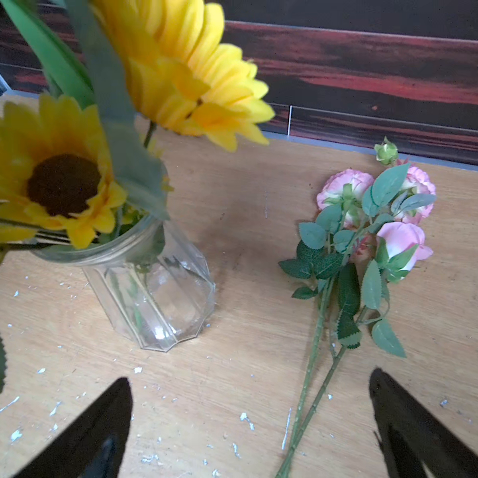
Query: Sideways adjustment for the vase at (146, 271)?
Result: left: 0.081 metres
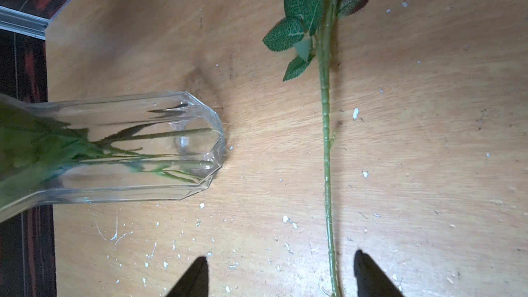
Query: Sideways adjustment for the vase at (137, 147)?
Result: left: 0.118 metres
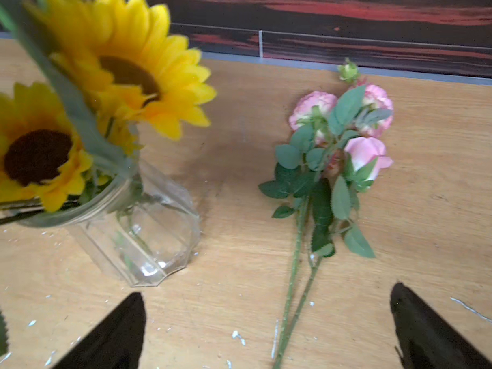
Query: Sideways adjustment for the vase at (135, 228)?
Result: left: 0.116 metres
